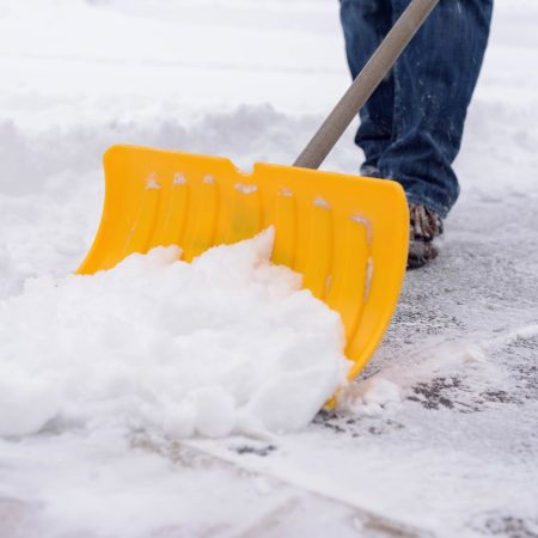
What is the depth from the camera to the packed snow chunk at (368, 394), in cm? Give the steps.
Edges: (337, 396), (401, 396)
Physical size parallel to the image plane ≈ 11.2 cm
Size in the image = 401 − 337 = 64 px
Focal length ≈ 1490 px
Depth = focal length × physical size ÷ size in the image = 1490 × 11.2 ÷ 64 = 260.8 cm
